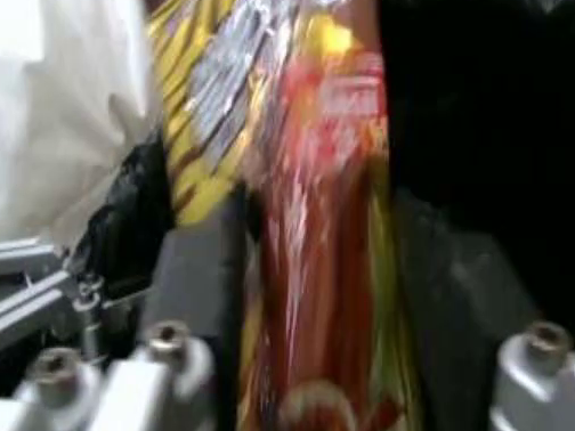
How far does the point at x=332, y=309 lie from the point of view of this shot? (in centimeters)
Approximately 10.8 centimeters
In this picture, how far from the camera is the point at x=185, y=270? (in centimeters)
Approximately 9.8 centimeters
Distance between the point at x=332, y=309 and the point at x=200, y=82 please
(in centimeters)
Approximately 5.9 centimeters
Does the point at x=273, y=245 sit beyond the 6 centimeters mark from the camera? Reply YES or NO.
YES
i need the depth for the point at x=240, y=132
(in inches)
Approximately 5.1 inches
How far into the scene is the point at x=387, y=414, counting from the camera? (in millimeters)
Approximately 107 millimeters
